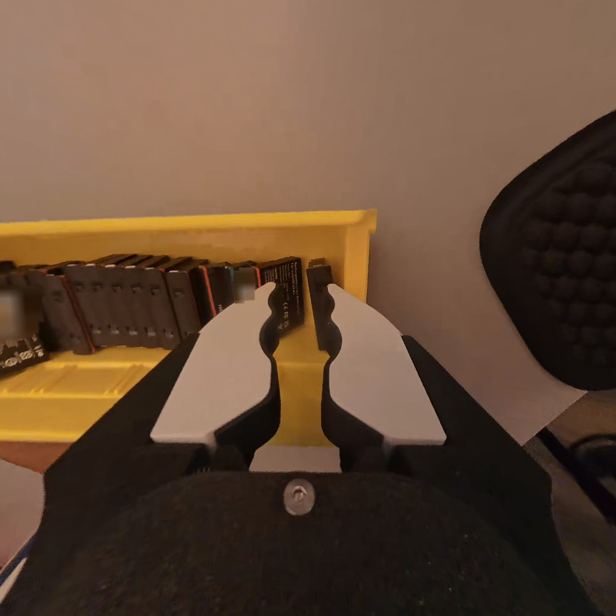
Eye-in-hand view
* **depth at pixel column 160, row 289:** 7 inches
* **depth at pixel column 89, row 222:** 4 inches
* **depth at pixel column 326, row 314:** 5 inches
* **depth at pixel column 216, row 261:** 8 inches
